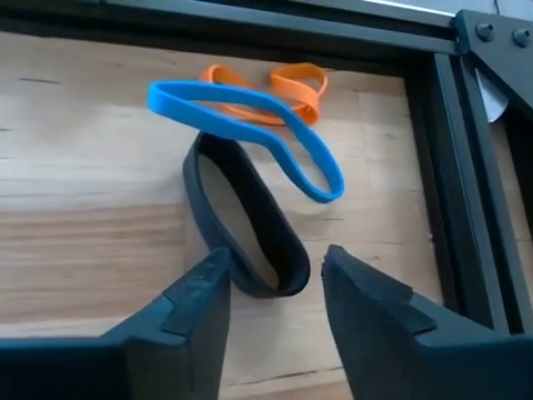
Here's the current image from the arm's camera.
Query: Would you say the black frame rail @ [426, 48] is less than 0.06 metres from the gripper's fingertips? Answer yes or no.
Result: No.
